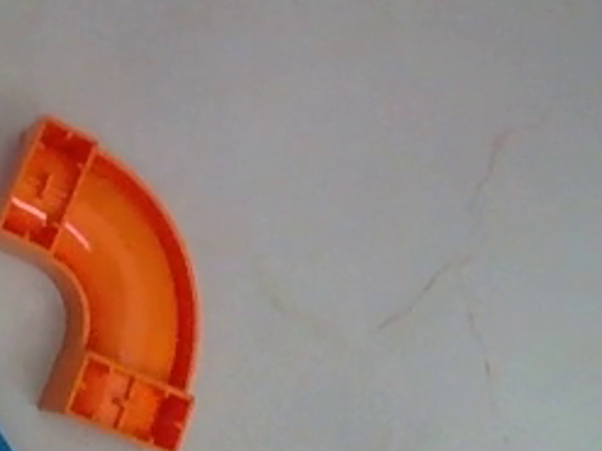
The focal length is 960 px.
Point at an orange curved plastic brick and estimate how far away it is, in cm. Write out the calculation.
Pixel: (76, 213)
Opposite edges: (39, 120), (155, 448)
Apparent size = sqrt((155 - 39)^2 + (448 - 120)^2) = 348 px
Real size: about 8.6 cm
Depth = focal length * real size / apparent size = 960 * 8.6 / 348 = 23.7 cm
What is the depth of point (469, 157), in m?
0.324
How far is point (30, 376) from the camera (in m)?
0.237
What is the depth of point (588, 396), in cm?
32.6
